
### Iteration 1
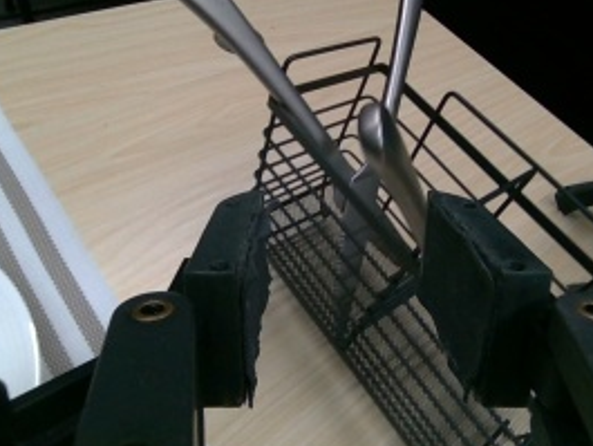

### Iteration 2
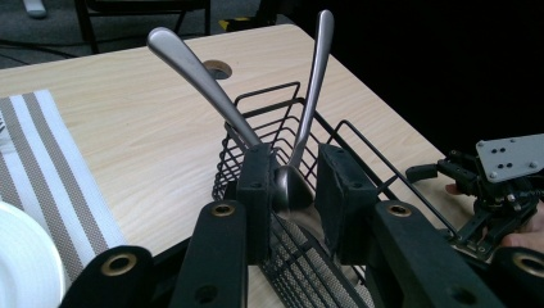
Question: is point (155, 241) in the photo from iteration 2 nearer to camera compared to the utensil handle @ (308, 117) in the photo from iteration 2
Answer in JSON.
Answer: {"value": false}

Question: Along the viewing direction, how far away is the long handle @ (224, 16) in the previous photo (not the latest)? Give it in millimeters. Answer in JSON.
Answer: {"value_mm": 204}


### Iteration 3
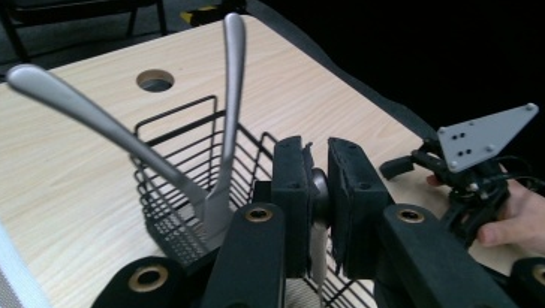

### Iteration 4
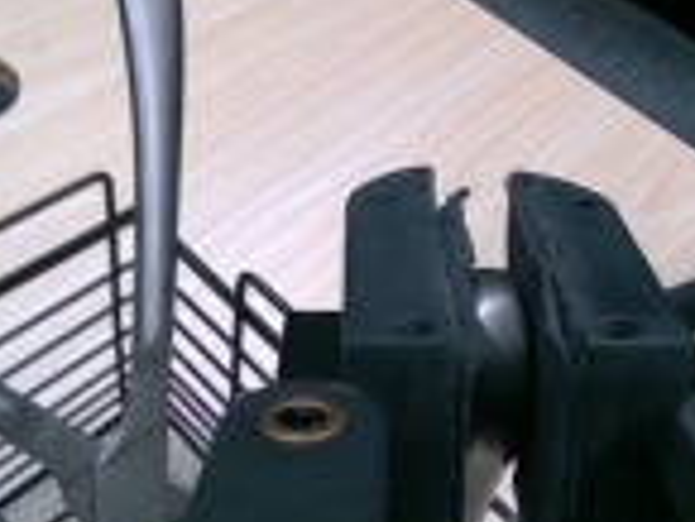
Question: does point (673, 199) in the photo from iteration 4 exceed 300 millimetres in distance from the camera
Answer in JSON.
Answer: {"value": true}

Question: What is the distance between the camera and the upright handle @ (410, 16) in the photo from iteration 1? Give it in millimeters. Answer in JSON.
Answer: {"value_mm": 249}

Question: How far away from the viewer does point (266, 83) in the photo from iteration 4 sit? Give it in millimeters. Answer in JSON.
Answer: {"value_mm": 511}

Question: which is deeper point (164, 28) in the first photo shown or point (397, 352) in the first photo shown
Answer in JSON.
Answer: {"value": "point (164, 28) in the first photo shown"}

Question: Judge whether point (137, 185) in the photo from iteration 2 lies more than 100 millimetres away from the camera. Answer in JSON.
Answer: {"value": true}

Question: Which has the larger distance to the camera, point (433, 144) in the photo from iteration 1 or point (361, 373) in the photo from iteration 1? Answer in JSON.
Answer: {"value": "point (433, 144) in the photo from iteration 1"}

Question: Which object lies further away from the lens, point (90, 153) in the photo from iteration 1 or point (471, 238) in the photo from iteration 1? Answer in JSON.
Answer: {"value": "point (90, 153) in the photo from iteration 1"}

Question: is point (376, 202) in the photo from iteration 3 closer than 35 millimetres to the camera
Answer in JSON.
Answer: {"value": false}

